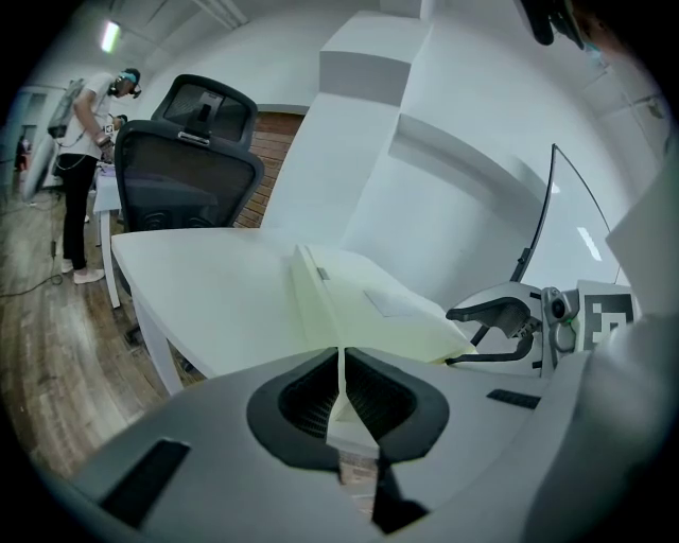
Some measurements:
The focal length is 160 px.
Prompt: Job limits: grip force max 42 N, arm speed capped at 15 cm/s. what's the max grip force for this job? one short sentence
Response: The max grip force is 42 N.

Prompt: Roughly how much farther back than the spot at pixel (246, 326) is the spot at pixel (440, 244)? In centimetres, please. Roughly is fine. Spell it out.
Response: fifty-eight centimetres

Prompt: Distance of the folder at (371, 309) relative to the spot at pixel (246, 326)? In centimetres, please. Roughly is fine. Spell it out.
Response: fourteen centimetres

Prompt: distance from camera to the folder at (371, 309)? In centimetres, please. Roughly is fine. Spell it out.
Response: seventeen centimetres

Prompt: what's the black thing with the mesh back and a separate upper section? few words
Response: an office chair

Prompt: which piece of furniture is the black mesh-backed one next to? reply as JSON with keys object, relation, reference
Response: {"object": "black mesh chair", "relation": "next to", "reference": "white table"}

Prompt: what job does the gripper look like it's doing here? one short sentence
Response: The gripper seems to be handling the edge or cover of a pale, flat folder-like item on a table.

